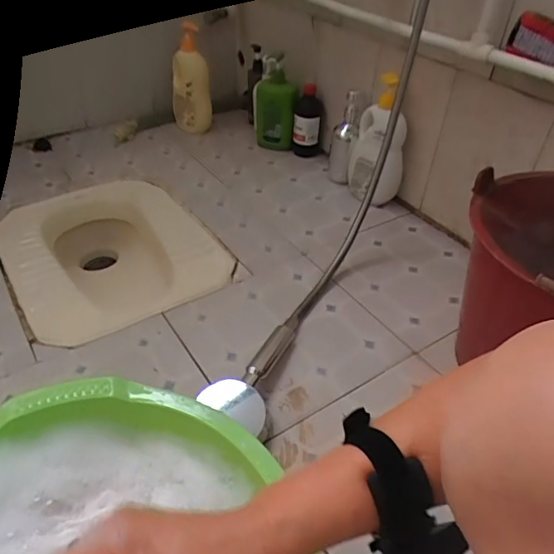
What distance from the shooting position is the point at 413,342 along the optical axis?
0.769 meters

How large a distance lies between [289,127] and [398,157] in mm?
310

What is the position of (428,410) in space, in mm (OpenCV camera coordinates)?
(100, 88, 316)

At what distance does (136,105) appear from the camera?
1.378 meters

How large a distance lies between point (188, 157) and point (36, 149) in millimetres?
393

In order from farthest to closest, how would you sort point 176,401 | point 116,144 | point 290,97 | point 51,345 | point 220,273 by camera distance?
1. point 116,144
2. point 290,97
3. point 220,273
4. point 51,345
5. point 176,401

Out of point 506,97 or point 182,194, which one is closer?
point 506,97

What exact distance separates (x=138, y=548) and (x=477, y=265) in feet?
1.733

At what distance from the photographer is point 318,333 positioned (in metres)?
0.766

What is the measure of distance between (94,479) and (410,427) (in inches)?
12.21

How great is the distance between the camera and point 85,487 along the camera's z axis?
0.446 m

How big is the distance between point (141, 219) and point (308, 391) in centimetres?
60.2

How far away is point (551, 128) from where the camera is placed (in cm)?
78.3

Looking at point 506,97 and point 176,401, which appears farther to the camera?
point 506,97

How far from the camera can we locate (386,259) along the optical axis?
3.047 feet

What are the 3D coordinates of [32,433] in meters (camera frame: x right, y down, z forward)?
(-0.227, 0.146, 0.443)

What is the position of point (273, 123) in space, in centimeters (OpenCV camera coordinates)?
(-0.9, -37.7, 117.3)

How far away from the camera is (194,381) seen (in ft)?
2.332

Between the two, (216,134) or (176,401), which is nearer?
(176,401)

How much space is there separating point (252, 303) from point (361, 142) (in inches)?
16.83

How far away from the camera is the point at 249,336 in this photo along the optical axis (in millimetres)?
773

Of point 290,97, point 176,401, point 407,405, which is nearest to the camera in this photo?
point 407,405

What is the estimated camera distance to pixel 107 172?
116.9cm
